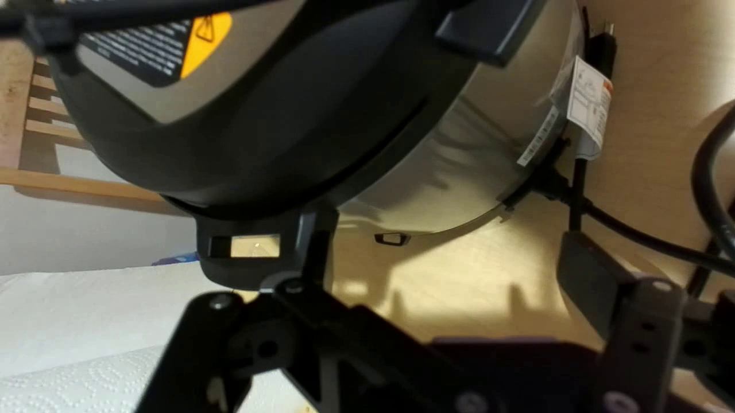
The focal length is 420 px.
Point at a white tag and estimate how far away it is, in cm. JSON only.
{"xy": [590, 95], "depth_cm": 26.4}
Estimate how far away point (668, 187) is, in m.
0.297
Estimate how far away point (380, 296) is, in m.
0.411
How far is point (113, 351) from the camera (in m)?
0.362
